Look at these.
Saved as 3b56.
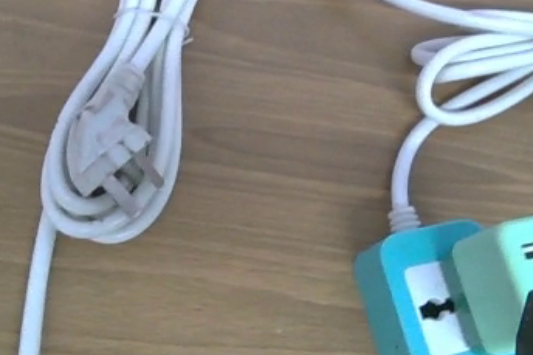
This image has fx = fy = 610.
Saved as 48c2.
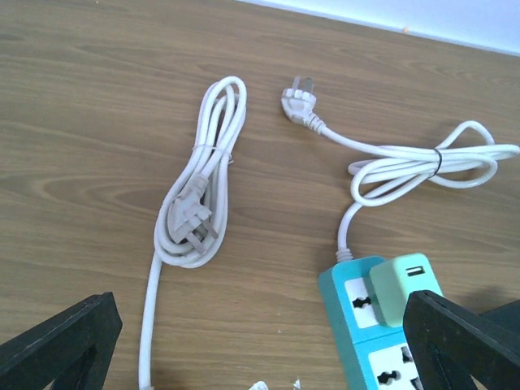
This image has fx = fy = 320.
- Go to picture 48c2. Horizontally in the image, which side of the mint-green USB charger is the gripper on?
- Left
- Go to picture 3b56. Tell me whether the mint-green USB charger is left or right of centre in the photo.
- Right
